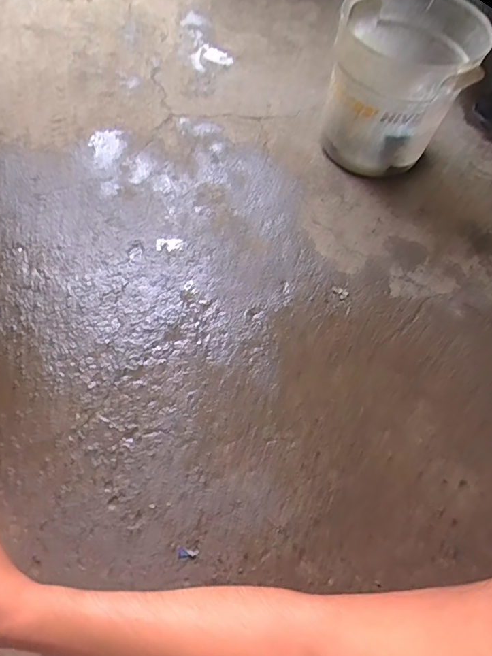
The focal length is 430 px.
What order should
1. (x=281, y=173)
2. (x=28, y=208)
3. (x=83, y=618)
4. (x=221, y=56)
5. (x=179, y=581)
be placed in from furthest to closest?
(x=221, y=56) > (x=281, y=173) > (x=28, y=208) > (x=179, y=581) > (x=83, y=618)

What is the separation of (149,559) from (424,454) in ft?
1.637

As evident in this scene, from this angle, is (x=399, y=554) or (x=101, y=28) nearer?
(x=399, y=554)

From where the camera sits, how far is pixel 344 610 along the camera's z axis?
310 millimetres

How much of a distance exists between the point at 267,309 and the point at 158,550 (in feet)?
1.561

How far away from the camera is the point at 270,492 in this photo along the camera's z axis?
730 millimetres

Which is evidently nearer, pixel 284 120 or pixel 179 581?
pixel 179 581

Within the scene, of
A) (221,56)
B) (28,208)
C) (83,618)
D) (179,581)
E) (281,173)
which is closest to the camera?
(83,618)

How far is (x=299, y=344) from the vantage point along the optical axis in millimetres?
852

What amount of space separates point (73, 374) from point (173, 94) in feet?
2.660

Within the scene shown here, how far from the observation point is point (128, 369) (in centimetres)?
80.7

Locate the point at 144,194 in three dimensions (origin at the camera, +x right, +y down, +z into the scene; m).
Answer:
(-0.237, -0.312, 0.991)

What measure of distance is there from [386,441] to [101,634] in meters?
0.587

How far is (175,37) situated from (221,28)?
150 millimetres

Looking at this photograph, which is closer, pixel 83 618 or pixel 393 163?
pixel 83 618

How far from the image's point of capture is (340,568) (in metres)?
0.669

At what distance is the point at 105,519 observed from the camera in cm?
68.5

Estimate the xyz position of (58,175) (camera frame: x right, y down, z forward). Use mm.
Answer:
(-444, -361, 998)

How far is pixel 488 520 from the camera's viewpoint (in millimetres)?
719

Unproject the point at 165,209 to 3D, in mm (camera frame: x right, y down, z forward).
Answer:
(-185, -273, 979)

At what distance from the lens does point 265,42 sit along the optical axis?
1.279 meters

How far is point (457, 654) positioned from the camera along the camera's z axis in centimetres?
23.2

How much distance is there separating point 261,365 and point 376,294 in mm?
296
